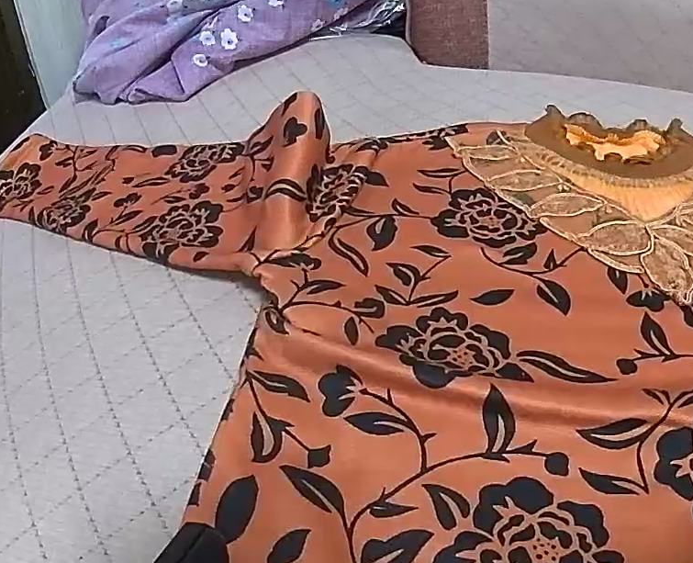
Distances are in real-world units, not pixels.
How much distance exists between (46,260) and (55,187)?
128 millimetres

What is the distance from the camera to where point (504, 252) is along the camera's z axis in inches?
13.53

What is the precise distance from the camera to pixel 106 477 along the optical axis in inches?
10.14

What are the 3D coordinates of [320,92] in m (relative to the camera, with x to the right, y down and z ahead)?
(-0.033, -0.201, 0.583)

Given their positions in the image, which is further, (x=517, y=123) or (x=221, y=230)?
(x=517, y=123)

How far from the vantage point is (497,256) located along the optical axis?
340mm

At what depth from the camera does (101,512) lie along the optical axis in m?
0.24

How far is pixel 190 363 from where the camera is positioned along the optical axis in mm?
311

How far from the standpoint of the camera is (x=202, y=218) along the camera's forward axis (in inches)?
16.41

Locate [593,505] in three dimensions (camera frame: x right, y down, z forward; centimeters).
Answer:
(10.0, 9.2, 20.4)

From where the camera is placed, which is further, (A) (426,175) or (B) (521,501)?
(A) (426,175)

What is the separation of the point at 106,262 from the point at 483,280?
0.28 meters

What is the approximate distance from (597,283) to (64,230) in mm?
415

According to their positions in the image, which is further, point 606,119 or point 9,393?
point 606,119

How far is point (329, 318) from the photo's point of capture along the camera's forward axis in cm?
30.4

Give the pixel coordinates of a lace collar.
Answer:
(665, 246)

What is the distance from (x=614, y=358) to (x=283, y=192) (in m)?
0.23

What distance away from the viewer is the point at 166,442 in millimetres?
270
